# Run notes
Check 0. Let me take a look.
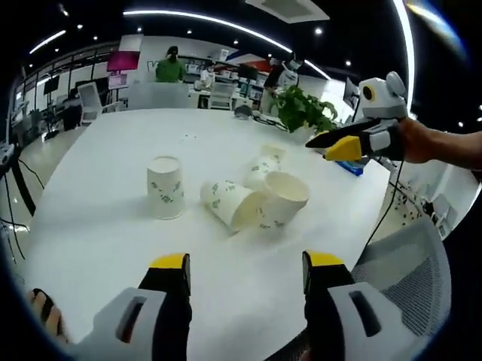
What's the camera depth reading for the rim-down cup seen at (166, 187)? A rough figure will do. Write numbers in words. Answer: Two hundred nine millimetres.
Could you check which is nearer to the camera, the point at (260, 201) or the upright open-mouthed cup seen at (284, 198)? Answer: The upright open-mouthed cup seen at (284, 198).
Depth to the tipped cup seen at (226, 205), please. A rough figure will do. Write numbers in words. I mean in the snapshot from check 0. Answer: Two hundred thirty-three millimetres.
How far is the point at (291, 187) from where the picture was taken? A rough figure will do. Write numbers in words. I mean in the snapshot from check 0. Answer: Two hundred fifty millimetres.
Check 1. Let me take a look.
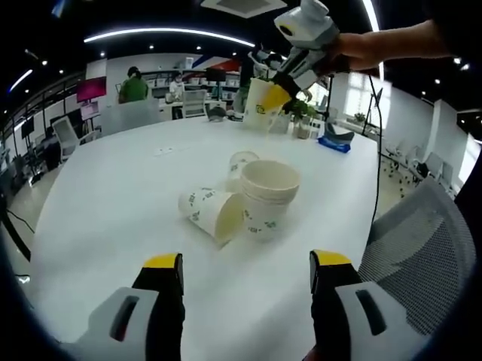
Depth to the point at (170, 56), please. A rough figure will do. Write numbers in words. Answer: Three thousand five hundred ninety-seven millimetres.
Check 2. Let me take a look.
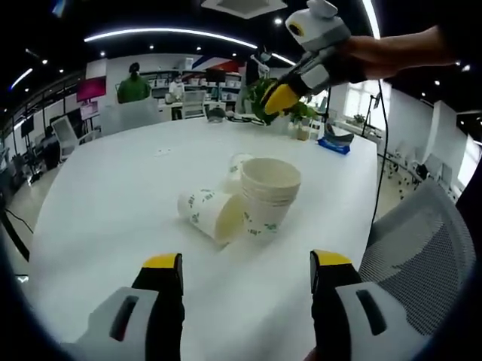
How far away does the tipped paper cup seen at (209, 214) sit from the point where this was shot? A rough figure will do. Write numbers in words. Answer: One hundred ninety-five millimetres.
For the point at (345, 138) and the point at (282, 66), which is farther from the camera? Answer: The point at (282, 66).
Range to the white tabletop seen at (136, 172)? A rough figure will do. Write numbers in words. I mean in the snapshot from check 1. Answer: Three hundred sixty-one millimetres.
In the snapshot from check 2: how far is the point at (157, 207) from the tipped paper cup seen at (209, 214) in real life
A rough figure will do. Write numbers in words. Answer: One hundred thirty-nine millimetres.
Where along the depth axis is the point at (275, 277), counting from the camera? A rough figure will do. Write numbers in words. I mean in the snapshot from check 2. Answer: One hundred seventy-four millimetres.
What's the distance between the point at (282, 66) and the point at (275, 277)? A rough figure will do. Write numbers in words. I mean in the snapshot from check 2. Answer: Six thousand six hundred twenty millimetres.
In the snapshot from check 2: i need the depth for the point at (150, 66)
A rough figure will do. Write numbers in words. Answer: Three thousand three hundred twelve millimetres.
